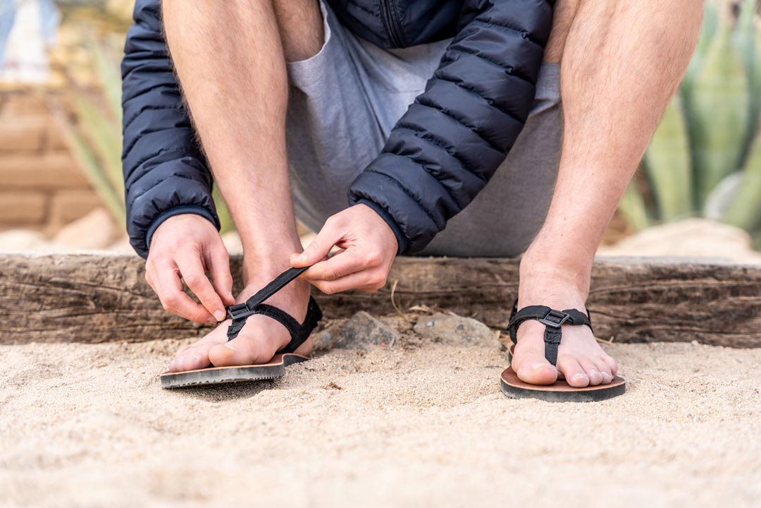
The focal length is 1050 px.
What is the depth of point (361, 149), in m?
1.261
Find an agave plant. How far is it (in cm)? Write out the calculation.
Location: (102, 121)
Endpoints: (72, 7), (122, 221)
Apparent size = sqrt((122 - 72)^2 + (221 - 7)^2) = 220 px
Actual size: about 51.5 cm
Distance from the camera = focal length * actual size / apparent size = 1050 * 51.5 / 220 = 245.8 cm
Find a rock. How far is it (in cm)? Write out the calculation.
Location: (455, 331)
Endpoints: (416, 324), (496, 337)
Apparent size = sqrt((496 - 416)^2 + (337 - 324)^2) = 81 px
Actual size: about 9.6 cm
Distance from the camera = focal length * actual size / apparent size = 1050 * 9.6 / 81 = 124.4 cm
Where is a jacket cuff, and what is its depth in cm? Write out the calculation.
Location: (178, 212)
Endpoints: (145, 232), (208, 210)
Apparent size = sqrt((208 - 145)^2 + (232 - 210)^2) = 67 px
Actual size: about 7.1 cm
Distance from the camera = focal length * actual size / apparent size = 1050 * 7.1 / 67 = 111.3 cm
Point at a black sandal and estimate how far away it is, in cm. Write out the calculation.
Location: (235, 329)
Endpoints: (163, 386), (313, 298)
Apparent size = sqrt((313 - 163)^2 + (386 - 298)^2) = 174 px
Actual size: about 17.6 cm
Distance from the camera = focal length * actual size / apparent size = 1050 * 17.6 / 174 = 106.2 cm
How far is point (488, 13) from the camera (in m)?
1.113
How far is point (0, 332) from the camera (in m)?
1.255
